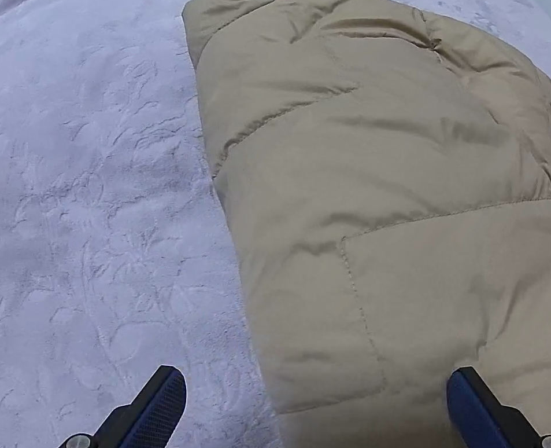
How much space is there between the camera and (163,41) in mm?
307

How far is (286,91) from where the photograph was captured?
0.164 metres

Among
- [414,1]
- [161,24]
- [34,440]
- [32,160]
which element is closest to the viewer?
[34,440]

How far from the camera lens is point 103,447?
65 millimetres

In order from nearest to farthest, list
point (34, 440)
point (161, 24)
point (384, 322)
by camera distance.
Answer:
point (384, 322)
point (34, 440)
point (161, 24)

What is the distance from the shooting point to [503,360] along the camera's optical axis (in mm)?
102

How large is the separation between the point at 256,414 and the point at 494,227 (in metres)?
0.164

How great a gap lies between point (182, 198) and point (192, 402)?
140 millimetres

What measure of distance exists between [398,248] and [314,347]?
1.84 inches

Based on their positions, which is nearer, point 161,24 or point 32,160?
point 32,160

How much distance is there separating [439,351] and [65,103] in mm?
339

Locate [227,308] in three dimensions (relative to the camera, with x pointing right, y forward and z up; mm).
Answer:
(-31, 220, -52)

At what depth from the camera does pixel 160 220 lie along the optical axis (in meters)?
0.248

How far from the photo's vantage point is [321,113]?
153 mm

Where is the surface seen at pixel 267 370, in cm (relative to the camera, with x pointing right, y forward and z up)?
(-0.4, 12.8, -5.5)

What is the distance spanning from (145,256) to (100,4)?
1.140 feet

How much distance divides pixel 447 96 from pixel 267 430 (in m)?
0.205

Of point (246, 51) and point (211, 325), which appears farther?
point (211, 325)

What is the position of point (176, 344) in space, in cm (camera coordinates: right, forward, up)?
(-6.3, 20.8, -7.3)

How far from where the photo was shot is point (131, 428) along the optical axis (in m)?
0.074

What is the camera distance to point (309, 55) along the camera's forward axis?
0.170 m

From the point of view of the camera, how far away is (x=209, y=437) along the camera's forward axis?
182 mm
